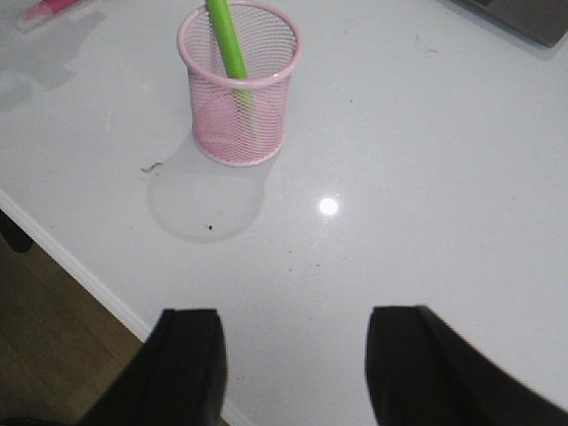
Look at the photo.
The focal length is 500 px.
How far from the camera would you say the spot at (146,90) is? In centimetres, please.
~46.1 cm
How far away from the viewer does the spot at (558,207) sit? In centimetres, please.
~43.2 cm
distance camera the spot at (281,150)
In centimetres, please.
~43.8 cm
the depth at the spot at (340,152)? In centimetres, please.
~44.3 cm
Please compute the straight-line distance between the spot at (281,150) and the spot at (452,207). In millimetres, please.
~152 mm
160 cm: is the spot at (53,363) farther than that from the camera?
no
